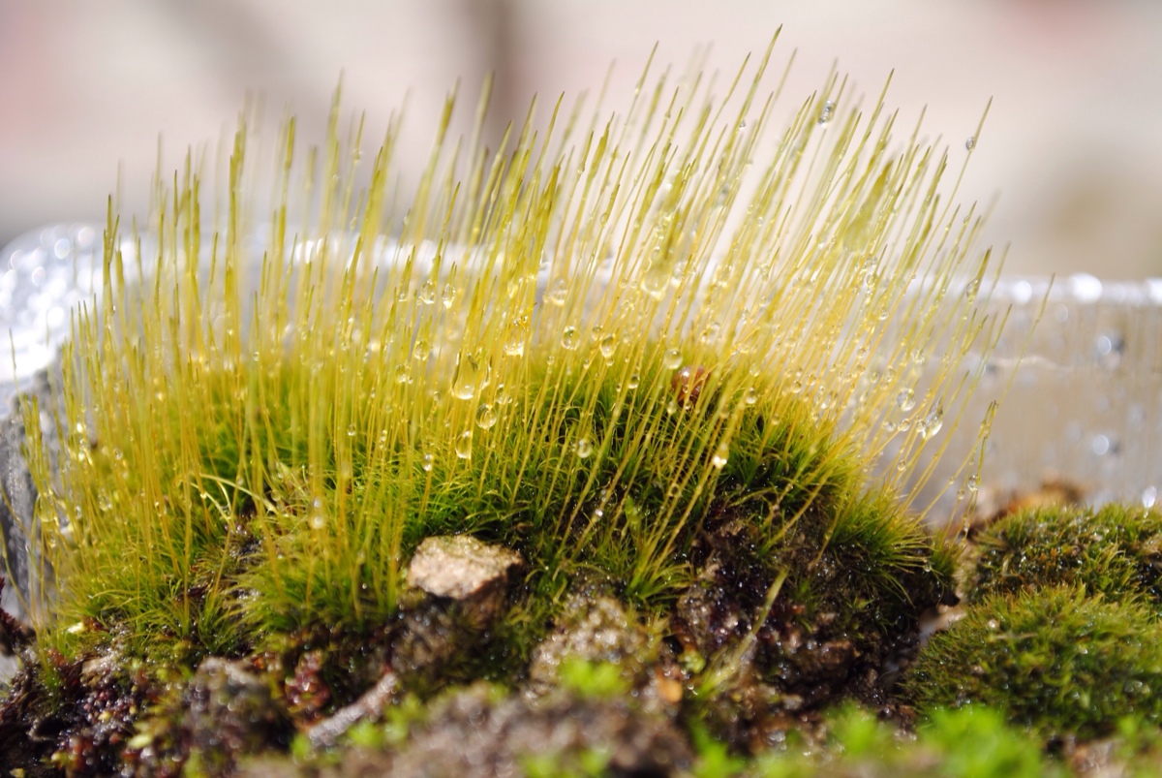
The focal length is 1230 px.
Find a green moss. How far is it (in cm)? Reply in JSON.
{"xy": [528, 401], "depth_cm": 8.3}
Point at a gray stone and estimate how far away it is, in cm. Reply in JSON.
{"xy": [459, 567], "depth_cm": 7.6}
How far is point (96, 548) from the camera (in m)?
0.088
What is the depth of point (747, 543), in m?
0.082
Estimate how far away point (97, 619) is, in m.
0.086
